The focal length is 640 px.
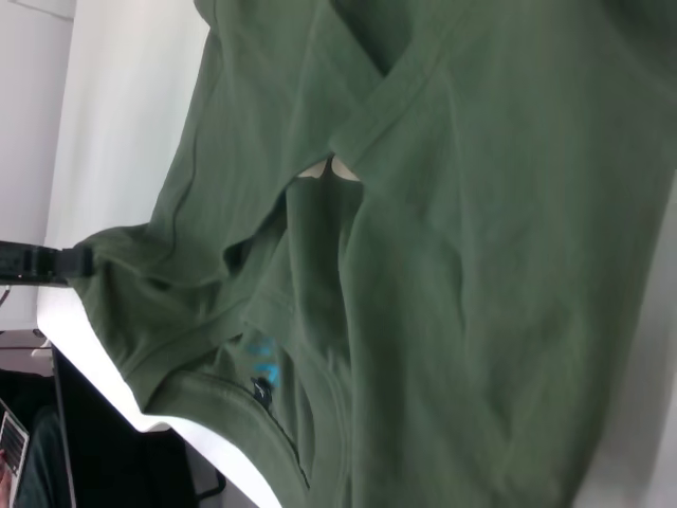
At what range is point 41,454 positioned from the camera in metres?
1.997

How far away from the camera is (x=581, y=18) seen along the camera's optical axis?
21.0 centimetres

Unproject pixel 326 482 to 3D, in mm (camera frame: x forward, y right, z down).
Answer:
(304, -8, 106)

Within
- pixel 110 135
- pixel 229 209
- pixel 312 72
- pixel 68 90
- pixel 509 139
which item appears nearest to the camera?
pixel 509 139

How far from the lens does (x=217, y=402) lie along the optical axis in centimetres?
39.2

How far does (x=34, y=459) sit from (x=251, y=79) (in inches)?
78.19

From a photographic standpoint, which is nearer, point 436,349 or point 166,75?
point 436,349

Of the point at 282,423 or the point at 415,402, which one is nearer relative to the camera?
the point at 415,402

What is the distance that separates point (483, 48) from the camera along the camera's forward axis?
23.5 centimetres

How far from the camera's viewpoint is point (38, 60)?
2.884 ft

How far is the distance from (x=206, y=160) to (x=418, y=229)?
21.1cm

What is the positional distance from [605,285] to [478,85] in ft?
0.283

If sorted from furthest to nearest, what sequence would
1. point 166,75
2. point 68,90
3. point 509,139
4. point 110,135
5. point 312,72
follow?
point 68,90, point 110,135, point 166,75, point 312,72, point 509,139

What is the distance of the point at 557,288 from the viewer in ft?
0.691

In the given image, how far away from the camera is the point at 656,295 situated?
8.12 inches

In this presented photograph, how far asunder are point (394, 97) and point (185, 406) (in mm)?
241

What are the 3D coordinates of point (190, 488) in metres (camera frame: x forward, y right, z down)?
(0.806, -0.191, 0.289)

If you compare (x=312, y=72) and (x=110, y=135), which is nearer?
(x=312, y=72)

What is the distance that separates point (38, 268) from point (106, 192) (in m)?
0.191

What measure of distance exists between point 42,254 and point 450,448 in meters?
0.376

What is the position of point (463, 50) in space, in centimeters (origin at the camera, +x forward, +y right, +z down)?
(24.4, 4.5, -7.8)

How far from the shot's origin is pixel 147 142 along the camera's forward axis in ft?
1.927

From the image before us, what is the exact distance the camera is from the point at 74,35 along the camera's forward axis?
0.833 metres
